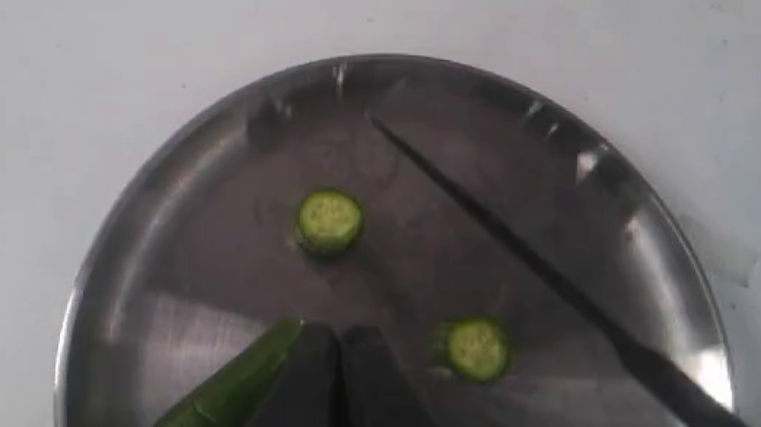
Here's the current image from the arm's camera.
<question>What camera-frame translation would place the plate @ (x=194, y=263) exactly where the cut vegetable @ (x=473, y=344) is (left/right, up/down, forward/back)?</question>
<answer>right 110 mm, then down 32 mm, then back 1 mm</answer>
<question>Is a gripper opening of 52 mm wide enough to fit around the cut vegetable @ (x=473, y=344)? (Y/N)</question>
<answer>Y</answer>
